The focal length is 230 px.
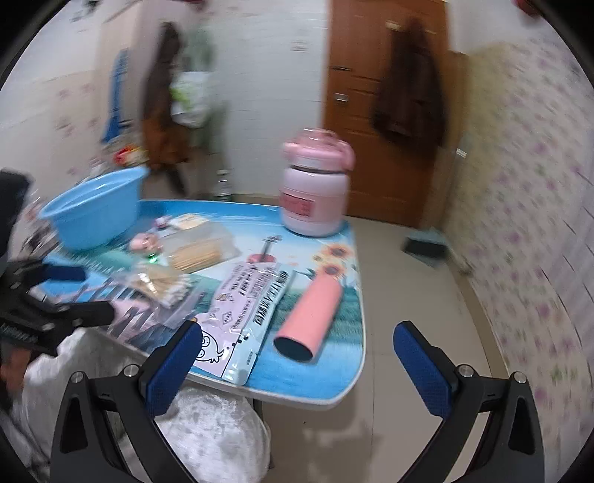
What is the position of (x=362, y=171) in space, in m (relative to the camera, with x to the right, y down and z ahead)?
(0.478, -0.607, 1.537)

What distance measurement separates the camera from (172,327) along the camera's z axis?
17.5 cm

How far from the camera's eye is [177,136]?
1052mm

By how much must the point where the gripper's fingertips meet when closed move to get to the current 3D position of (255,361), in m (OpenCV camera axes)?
(-0.033, 0.045, 0.029)

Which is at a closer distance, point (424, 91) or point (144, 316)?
point (144, 316)

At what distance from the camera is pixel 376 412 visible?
56.1 centimetres

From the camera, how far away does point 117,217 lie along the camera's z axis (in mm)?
301

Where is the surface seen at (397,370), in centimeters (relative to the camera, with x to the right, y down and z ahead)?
(35.7, 41.3, 67.8)

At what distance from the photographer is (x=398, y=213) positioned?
1651mm

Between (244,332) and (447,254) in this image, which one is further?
(447,254)

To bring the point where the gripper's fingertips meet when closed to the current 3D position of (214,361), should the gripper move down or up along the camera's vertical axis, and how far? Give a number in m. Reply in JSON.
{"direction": "down", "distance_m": 0.045}

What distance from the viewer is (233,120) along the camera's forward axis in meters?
1.499

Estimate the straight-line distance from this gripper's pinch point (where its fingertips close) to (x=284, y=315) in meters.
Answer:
0.072

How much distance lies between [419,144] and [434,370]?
1684mm

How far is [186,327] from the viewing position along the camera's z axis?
3.64 inches

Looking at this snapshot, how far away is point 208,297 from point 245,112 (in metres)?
1.696

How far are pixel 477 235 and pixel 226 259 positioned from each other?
1378 millimetres

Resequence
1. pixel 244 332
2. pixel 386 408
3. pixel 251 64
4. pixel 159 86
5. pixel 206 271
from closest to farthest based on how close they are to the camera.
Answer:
pixel 244 332 → pixel 206 271 → pixel 386 408 → pixel 159 86 → pixel 251 64

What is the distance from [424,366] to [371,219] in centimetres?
169.2

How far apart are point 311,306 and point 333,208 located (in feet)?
0.581

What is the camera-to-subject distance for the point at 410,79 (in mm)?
921

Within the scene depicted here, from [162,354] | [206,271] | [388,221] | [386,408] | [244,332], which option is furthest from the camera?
[388,221]

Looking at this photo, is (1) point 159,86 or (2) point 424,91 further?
(2) point 424,91

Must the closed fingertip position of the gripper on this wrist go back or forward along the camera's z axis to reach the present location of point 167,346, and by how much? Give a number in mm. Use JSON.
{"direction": "back", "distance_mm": 52}

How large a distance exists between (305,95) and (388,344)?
5.155ft

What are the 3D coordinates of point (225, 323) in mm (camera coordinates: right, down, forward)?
(-61, 58, 181)

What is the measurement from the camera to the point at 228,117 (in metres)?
1.484
